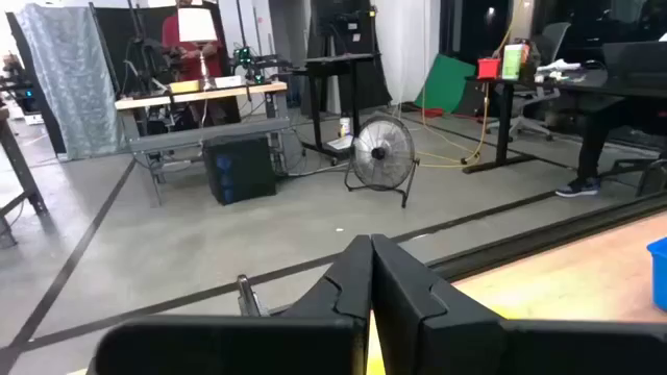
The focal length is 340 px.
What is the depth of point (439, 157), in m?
3.12
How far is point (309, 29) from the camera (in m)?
2.90
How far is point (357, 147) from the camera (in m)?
2.41
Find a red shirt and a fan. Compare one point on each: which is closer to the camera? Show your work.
Red shirt: pixel (191, 68), depth ≈ 262.4 cm
Fan: pixel (383, 161), depth ≈ 232.8 cm
Comparison: 232.8 < 262.4
Closer: fan
